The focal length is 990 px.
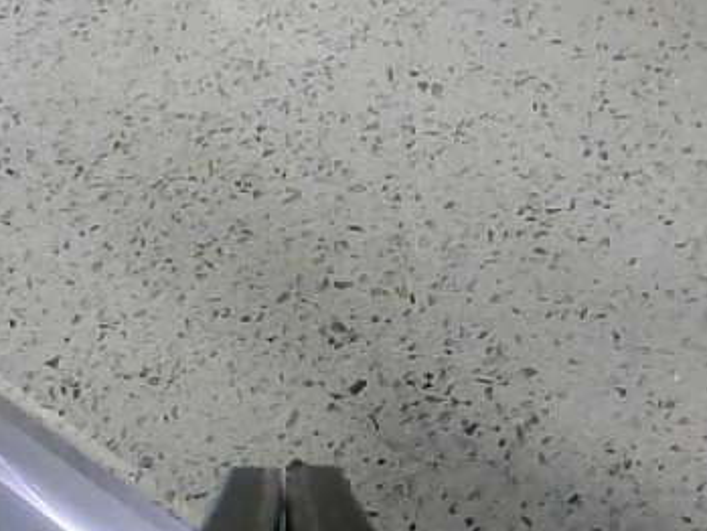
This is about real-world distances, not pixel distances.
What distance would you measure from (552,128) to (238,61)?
7.8 cm

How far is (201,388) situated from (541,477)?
0.071 meters

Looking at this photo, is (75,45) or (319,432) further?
(75,45)

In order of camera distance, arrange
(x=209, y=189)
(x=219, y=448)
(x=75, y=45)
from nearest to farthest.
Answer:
(x=219, y=448) → (x=209, y=189) → (x=75, y=45)

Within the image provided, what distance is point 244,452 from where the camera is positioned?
0.655 ft

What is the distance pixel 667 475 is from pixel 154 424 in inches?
4.02

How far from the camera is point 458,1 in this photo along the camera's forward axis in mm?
259

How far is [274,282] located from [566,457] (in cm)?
7.1

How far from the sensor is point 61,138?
0.778 feet

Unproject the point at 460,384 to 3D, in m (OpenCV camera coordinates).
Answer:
(0.022, 0.025, 0.208)

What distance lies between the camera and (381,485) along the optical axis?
19.7cm

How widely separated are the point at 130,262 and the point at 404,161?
0.222 feet

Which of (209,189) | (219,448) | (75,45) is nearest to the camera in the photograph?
(219,448)

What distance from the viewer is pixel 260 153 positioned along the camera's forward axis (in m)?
0.236

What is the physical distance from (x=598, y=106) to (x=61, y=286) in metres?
0.132

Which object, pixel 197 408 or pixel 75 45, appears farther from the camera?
pixel 75 45

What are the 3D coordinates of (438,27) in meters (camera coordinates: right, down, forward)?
(0.021, -0.059, 0.255)

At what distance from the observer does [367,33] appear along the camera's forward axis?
25.4 cm

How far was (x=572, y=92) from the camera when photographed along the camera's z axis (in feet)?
0.804

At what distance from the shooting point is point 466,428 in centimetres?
20.3

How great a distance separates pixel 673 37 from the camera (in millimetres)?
254

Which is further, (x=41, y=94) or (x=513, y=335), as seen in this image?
(x=41, y=94)

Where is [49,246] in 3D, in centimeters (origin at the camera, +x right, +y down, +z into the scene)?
(-6.9, -0.4, 22.3)
